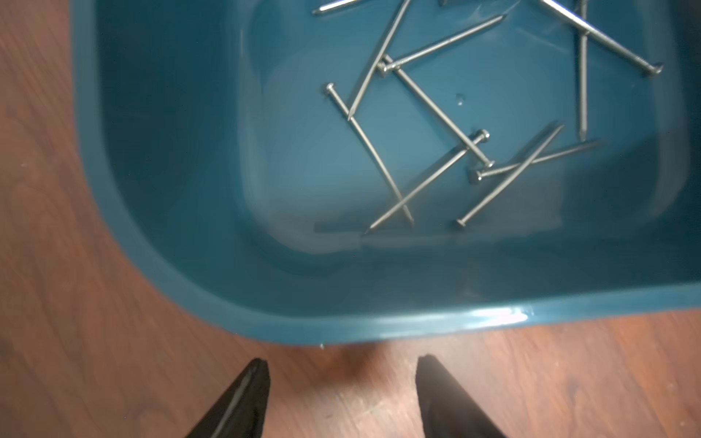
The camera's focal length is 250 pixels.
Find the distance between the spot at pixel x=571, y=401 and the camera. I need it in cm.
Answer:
Approximately 12.4 centimetres
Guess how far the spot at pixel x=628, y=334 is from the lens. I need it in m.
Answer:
Approximately 0.126 metres
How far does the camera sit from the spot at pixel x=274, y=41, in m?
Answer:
Approximately 0.120 metres
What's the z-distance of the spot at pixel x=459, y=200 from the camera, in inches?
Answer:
Approximately 4.8 inches
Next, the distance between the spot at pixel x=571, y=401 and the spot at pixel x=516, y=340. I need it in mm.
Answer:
Approximately 41 millimetres
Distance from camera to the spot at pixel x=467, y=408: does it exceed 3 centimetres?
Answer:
Yep
